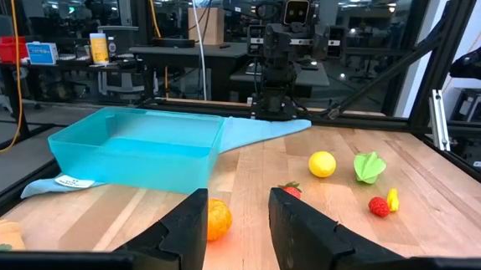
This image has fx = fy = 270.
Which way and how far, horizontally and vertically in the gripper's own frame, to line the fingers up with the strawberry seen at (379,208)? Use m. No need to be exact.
To line the gripper up with the strawberry seen at (379,208) in its own frame, it should move 0.21 m to the right and 0.14 m down.
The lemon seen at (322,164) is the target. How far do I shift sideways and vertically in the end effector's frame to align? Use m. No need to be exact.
The sideways and vertical offset from the gripper's axis to the lemon seen at (322,164) is 0.16 m to the right and 0.11 m down.
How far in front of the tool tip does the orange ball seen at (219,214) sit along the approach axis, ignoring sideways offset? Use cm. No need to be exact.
About 17 cm along the axis.
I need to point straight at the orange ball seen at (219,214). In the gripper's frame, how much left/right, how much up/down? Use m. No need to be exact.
It's 0.01 m to the left and 0.11 m down in the gripper's frame.
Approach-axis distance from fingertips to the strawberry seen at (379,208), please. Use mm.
Approx. 220 mm.
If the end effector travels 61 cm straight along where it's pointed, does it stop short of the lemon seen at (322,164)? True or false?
false
